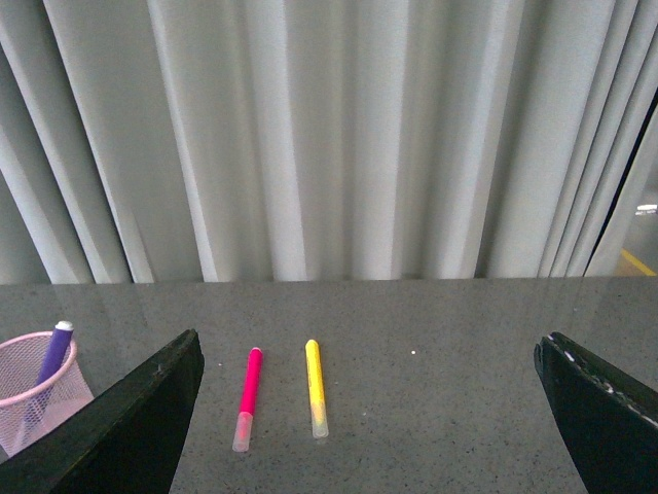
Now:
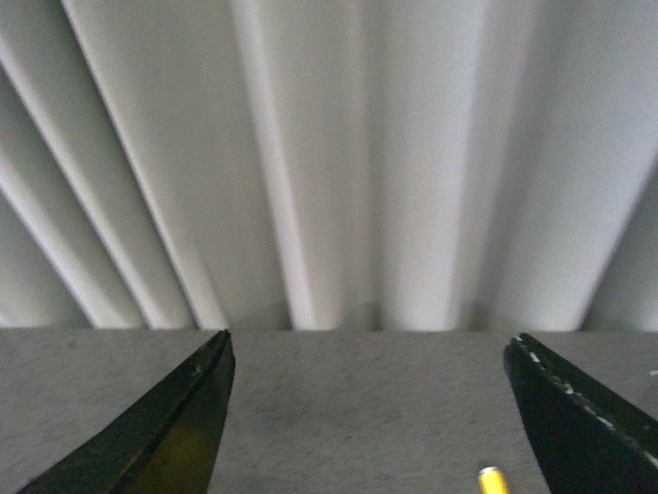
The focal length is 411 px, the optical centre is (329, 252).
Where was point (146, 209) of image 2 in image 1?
[101, 186]
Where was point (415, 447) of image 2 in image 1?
[272, 334]
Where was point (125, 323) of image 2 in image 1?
[77, 278]
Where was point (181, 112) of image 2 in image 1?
[128, 121]
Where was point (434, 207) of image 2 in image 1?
[285, 183]
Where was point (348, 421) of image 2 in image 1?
[230, 325]
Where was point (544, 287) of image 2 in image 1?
[369, 245]
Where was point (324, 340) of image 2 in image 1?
[223, 286]
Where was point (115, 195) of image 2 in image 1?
[81, 172]
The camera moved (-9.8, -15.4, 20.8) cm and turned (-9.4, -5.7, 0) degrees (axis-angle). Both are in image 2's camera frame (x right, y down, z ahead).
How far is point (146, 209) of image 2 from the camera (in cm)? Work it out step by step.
Same point in image 1: (101, 186)
Lens distortion: small
Without the rotation = (101, 186) rotated by (9.4, 5.7, 0) degrees = (144, 119)
Parallax in y = 119 − 209 = -90 px
Pixels from centre = 119 − 252 = -133 px
Depth = (focal length × move down − pixels from centre × move ahead) / parallax = (411 × (-15.4) − (-133) × 20.8) / (-90) = (-6329.4 − (-2766.4)) / (-90) = -3563 / (-90) = 39.6 cm
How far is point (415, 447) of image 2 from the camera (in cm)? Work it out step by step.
Same point in image 1: (272, 334)
Lens distortion: small
Without the rotation = (272, 334) rotated by (9.4, 5.7, 0) degrees = (314, 265)
Parallax in y = 265 − 447 = -182 px
Pixels from centre = 265 − 252 = 13 px
Depth = (focal length × move down − pixels from centre × move ahead) / parallax = (411 × (-15.4) − 13 × 20.8) / (-182) = (-6329.4 − 270.4) / (-182) = -6599.8 / (-182) = 36.3 cm
